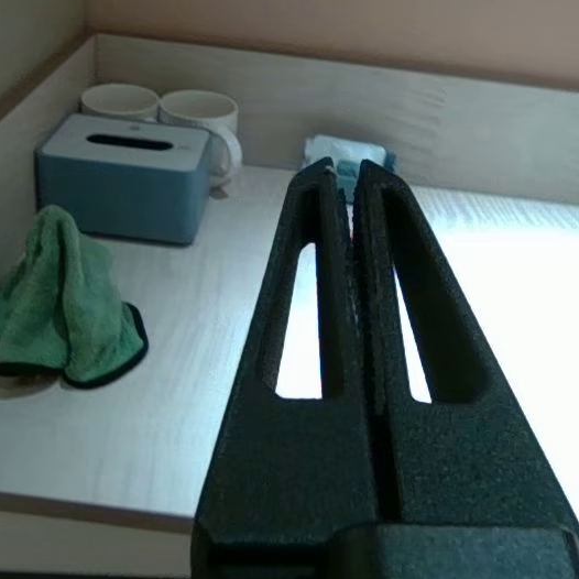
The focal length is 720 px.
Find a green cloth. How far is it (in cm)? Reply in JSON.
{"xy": [56, 325], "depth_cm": 56.5}
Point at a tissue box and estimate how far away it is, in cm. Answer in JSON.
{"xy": [120, 167], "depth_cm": 69.7}
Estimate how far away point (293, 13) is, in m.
0.85
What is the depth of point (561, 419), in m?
0.59
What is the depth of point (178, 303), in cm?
66.4
